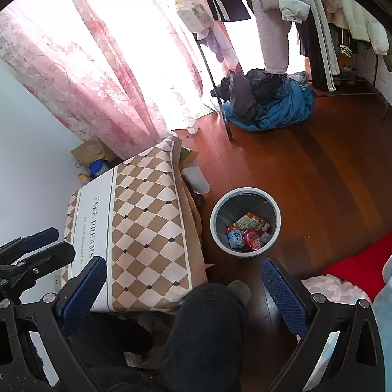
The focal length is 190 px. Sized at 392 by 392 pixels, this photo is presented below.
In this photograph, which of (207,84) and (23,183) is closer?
(23,183)

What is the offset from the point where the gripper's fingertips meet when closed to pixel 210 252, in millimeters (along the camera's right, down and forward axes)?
(81, 233, 743)

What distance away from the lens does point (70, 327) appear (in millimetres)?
54

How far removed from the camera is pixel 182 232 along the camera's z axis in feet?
1.679

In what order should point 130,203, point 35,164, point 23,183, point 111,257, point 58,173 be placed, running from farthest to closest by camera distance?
point 58,173
point 35,164
point 23,183
point 130,203
point 111,257

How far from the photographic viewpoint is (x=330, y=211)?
0.732 m

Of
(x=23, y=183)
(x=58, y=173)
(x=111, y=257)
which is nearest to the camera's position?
(x=111, y=257)

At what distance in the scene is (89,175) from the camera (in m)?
1.373

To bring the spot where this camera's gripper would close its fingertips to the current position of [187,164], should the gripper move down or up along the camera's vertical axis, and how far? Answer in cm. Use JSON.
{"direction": "up", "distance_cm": 18.6}

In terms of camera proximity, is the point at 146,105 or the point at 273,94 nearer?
the point at 273,94

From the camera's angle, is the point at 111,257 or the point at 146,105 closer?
the point at 111,257

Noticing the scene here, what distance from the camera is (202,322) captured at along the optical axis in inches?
11.61

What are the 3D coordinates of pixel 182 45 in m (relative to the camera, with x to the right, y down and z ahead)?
(-0.058, -0.878, 0.816)

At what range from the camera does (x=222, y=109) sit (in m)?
1.059

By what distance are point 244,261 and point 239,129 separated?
0.832m

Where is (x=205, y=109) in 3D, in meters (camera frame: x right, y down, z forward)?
(0.084, -0.674, 1.337)

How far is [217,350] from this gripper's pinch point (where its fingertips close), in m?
0.278

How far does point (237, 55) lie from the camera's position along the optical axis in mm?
915

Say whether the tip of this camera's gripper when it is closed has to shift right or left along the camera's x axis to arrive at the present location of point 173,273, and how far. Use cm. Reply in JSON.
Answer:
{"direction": "left", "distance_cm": 4.8}

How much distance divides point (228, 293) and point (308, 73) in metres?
1.223

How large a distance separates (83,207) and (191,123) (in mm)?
906

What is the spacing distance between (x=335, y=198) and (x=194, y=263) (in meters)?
0.784

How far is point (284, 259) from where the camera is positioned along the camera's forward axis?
2.399 feet

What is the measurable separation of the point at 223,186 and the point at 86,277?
96.7 cm

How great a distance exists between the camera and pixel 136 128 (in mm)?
1139

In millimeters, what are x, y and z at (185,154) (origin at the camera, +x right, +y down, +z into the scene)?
(-43, -182, 803)

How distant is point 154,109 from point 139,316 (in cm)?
119.3
